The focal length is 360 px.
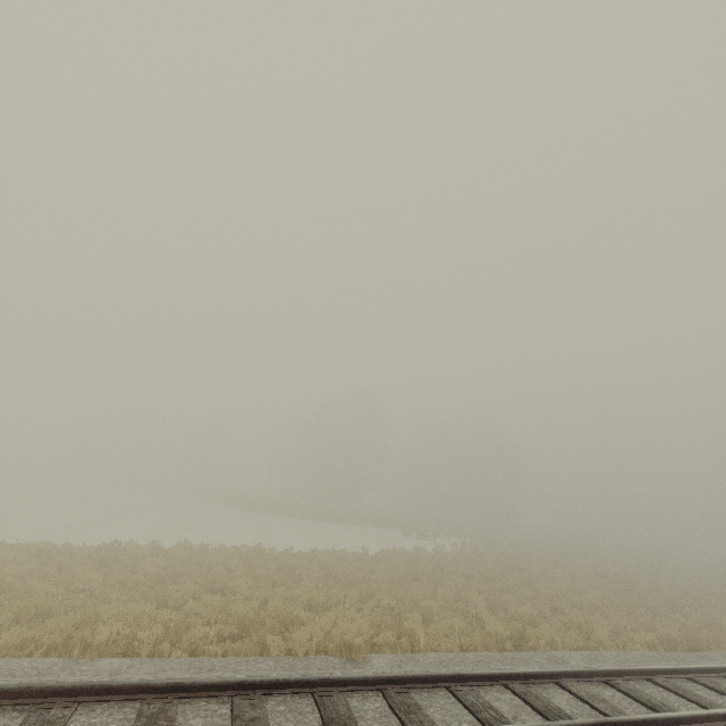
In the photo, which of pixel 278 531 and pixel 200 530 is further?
pixel 278 531

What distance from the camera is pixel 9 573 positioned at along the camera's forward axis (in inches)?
398

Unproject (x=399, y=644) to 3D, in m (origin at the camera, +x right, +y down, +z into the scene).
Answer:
(0.89, 6.81, 8.77)

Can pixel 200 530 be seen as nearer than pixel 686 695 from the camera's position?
No

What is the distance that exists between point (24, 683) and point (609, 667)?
1031cm

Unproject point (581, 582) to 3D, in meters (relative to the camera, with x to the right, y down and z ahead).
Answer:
(12.18, 12.24, 20.25)

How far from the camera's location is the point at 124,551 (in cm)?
1467

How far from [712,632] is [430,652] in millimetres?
10974

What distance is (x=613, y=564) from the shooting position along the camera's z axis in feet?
91.8

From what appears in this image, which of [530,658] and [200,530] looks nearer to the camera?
[530,658]

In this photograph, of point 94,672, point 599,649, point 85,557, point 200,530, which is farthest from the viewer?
point 200,530

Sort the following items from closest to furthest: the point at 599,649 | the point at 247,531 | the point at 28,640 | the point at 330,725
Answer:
the point at 330,725 → the point at 28,640 → the point at 599,649 → the point at 247,531

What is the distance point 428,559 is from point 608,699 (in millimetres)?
14000

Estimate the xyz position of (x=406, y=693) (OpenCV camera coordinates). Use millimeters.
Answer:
(728, 5508, 6047)

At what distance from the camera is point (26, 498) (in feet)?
110

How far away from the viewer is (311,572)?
14.7 m

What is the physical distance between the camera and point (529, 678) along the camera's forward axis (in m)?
6.98

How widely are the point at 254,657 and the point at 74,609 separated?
16.1 ft
